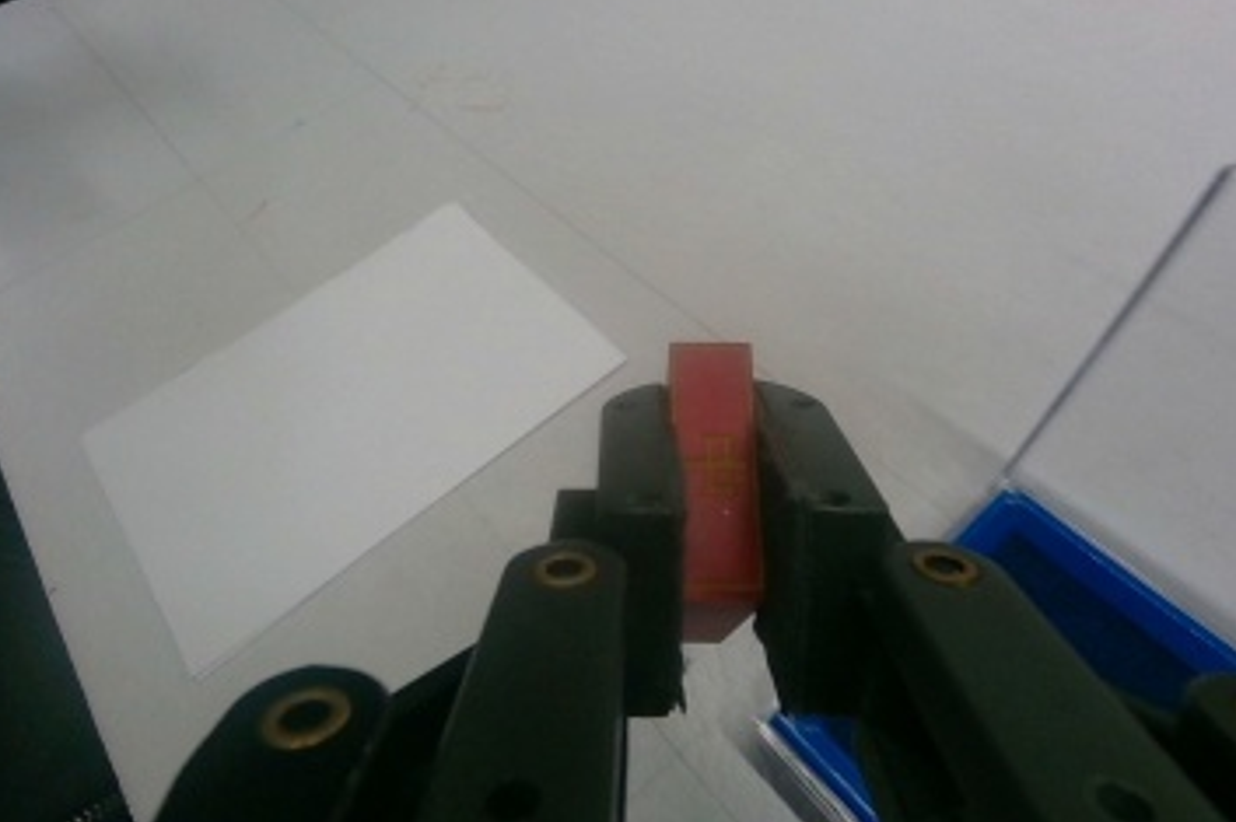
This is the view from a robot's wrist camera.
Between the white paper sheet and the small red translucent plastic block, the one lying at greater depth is the white paper sheet.
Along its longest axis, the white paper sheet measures 5.8 inches.
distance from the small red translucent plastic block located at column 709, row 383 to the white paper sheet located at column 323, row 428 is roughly 6.9 inches
